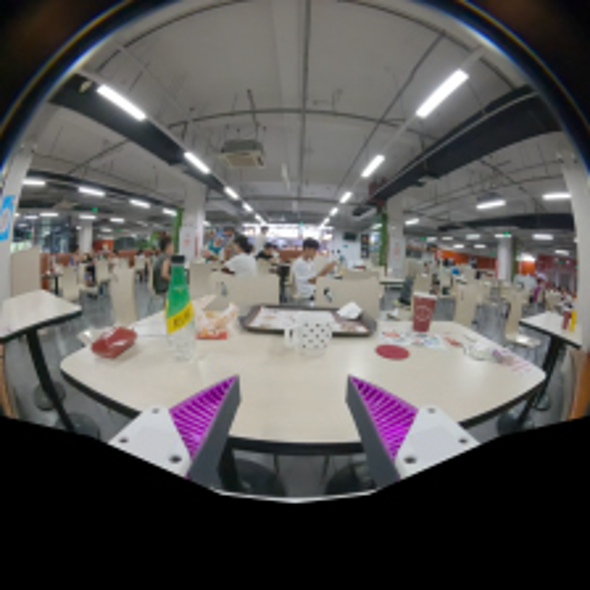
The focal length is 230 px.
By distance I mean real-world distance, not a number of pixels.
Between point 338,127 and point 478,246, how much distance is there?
275.53 inches

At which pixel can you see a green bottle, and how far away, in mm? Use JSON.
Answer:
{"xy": [180, 298], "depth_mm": 404}

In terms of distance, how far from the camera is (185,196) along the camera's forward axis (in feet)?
21.592

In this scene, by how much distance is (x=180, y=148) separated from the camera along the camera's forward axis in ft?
11.432

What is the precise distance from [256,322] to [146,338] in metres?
0.346

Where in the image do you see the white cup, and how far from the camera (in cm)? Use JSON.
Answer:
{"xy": [312, 335], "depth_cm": 49.5}

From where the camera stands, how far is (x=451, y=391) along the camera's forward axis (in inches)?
12.81

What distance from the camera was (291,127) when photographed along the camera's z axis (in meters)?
3.744

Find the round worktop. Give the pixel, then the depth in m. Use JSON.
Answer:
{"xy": [291, 391], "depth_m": 0.359}

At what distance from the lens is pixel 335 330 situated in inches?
25.77

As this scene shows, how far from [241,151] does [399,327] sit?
4.354m

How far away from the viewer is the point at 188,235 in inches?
267.51

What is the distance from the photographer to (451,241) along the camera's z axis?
7043 millimetres

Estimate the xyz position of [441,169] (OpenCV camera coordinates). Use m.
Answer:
(2.939, -2.516, 3.441)

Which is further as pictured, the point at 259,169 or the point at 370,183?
the point at 370,183

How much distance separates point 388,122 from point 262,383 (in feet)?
14.933

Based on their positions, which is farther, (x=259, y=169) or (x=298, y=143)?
(x=259, y=169)

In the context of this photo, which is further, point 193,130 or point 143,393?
point 193,130

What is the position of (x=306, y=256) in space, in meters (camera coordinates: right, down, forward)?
(0.129, -0.459, 2.831)

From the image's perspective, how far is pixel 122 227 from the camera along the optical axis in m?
6.315
